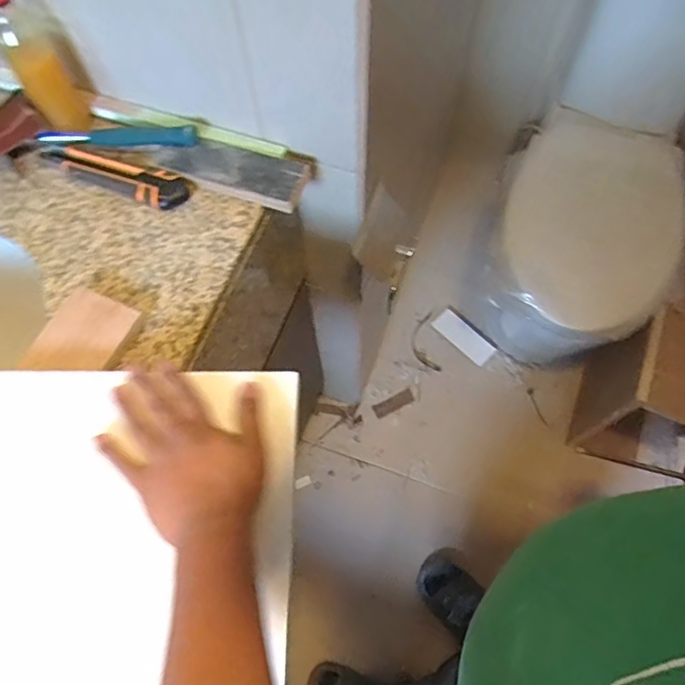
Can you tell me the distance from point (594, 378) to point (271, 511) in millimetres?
1204

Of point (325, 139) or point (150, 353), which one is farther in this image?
point (325, 139)

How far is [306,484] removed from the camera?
1.347 meters

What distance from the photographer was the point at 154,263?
1.937 ft

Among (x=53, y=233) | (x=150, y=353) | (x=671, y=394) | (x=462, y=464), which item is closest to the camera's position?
(x=150, y=353)

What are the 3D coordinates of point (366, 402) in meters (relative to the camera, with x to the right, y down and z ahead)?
(0.063, 0.160, 1.440)

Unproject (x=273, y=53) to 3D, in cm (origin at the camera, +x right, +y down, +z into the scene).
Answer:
(-6.8, -28.7, 53.5)

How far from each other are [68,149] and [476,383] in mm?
1114

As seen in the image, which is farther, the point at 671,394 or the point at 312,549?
the point at 312,549

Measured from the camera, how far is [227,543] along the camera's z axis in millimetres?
380

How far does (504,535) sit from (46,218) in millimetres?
1155

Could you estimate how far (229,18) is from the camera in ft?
1.705

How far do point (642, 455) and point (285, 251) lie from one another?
1093 mm

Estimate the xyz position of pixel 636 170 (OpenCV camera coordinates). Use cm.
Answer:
(65.1, -38.2, 119.4)

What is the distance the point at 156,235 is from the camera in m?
0.606

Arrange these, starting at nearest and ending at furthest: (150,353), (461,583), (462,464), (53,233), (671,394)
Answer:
(150,353), (53,233), (671,394), (461,583), (462,464)

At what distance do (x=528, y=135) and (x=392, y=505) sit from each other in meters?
1.134

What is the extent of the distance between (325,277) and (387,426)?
61.3 centimetres

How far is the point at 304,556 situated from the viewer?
1.278 meters

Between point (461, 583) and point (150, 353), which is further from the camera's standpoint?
point (461, 583)

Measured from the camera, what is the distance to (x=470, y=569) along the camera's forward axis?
4.136ft

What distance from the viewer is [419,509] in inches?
52.66

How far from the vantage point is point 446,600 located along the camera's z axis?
1218 mm
